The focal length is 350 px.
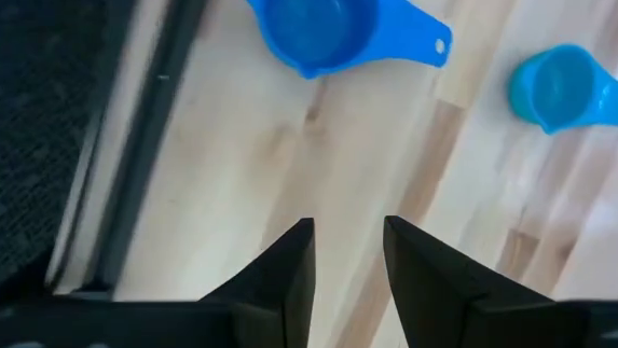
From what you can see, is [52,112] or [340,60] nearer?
[340,60]

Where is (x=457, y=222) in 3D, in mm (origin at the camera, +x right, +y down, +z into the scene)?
(136, 44, 316)

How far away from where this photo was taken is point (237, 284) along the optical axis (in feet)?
0.21

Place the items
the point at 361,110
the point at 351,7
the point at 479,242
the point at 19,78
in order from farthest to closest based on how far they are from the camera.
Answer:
the point at 19,78, the point at 479,242, the point at 361,110, the point at 351,7

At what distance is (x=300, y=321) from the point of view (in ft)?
0.24

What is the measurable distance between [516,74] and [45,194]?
599 millimetres

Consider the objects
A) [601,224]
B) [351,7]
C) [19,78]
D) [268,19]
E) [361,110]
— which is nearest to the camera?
[268,19]

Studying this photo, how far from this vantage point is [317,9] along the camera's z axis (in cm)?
24.7

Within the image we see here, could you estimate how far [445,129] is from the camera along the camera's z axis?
0.30 m

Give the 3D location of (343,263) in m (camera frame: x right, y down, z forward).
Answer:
(0.030, 0.078, 0.303)

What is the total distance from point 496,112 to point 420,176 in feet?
0.29

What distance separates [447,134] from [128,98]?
0.25 metres

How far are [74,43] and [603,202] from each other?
2.145ft

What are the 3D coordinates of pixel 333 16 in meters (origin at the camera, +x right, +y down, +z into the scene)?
(0.018, -0.114, 0.251)

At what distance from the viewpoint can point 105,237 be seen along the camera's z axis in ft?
0.80

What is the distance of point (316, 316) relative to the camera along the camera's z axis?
30.8 centimetres

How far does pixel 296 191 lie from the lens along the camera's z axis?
0.28 m

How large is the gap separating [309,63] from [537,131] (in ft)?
0.75

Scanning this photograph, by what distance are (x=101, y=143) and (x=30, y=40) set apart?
0.35 metres

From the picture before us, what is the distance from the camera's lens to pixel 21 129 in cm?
47.8

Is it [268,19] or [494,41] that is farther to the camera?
[494,41]

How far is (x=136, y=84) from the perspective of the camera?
0.23m

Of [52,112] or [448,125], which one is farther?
[52,112]
